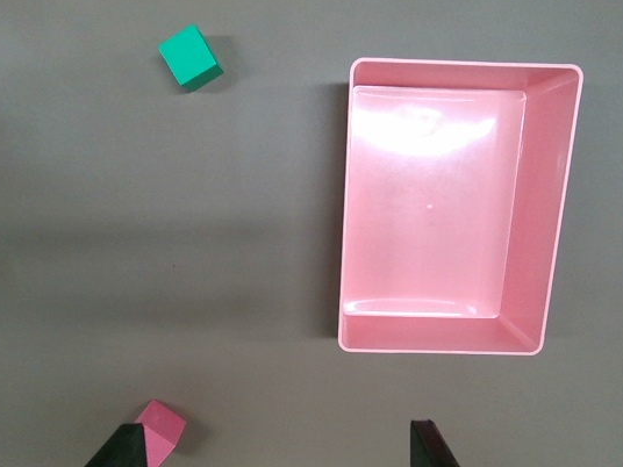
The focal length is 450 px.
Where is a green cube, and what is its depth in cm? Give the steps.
Location: (191, 59)
Endpoints: (170, 71), (209, 47)
Apparent span = sqrt((209 - 170)^2 + (71 - 47)^2) = 46 px
True span ≈ 5.1 cm
Distance = focal length * true span / apparent span = 450 * 5.1 / 46 = 49.9 cm
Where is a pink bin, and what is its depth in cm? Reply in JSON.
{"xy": [459, 145], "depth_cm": 57.0}
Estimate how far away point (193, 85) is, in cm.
53.1
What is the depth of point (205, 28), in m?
0.54
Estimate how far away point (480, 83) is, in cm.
52.6
